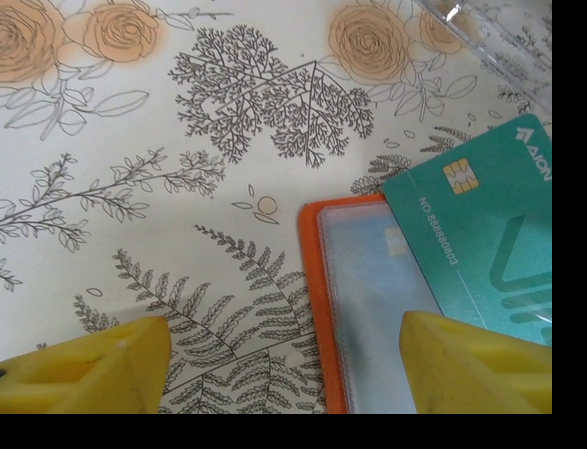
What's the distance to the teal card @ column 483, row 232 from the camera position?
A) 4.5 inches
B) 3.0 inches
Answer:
A
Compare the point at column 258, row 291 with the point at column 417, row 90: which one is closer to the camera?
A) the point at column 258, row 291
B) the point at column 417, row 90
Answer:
A
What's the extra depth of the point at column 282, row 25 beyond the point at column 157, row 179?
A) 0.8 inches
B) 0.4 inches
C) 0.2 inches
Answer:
A
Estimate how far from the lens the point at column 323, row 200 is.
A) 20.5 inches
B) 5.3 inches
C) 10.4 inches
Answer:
B
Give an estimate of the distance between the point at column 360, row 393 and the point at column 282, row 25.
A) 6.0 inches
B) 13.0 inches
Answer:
A
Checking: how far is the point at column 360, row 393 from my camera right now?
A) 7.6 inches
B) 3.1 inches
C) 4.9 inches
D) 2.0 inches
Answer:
C
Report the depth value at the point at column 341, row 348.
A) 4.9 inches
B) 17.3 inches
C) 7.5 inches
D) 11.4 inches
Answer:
A
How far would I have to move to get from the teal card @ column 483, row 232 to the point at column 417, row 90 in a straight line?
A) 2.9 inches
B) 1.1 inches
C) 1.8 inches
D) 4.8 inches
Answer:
A
